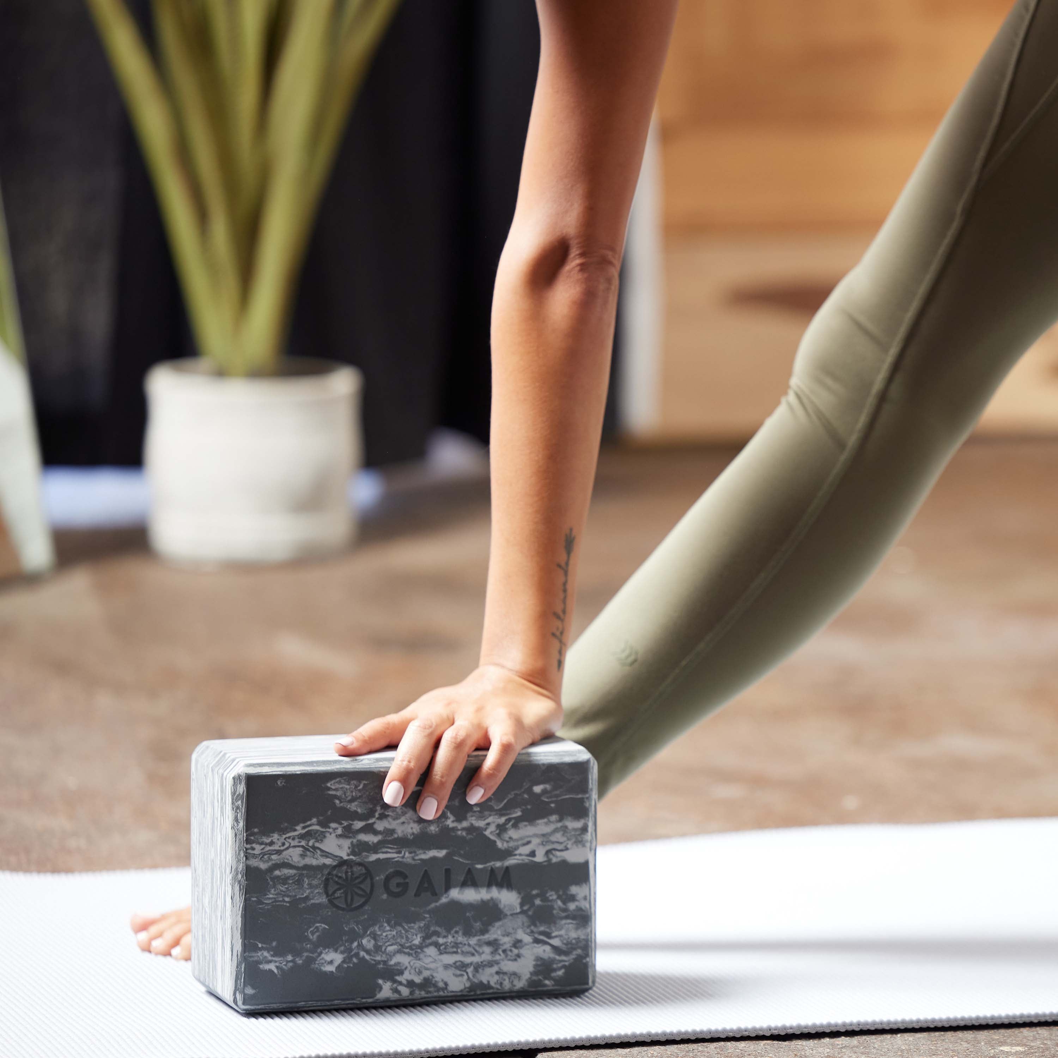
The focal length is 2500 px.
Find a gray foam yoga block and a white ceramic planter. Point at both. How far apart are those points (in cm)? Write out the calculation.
Gray foam yoga block: at (385, 878), depth ≈ 149.0 cm
White ceramic planter: at (252, 461), depth ≈ 321.9 cm
Difference in the image plane ≈ 40.1 cm
Depth difference = 321.9 - 149.0 = 172.9 cm
Straight-line distance = √(difference in the image plane² + depth difference²) = √(40.1² + 172.9²) = 177.5 cm
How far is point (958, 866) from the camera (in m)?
1.832
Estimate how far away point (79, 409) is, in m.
3.791
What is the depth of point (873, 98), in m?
4.266
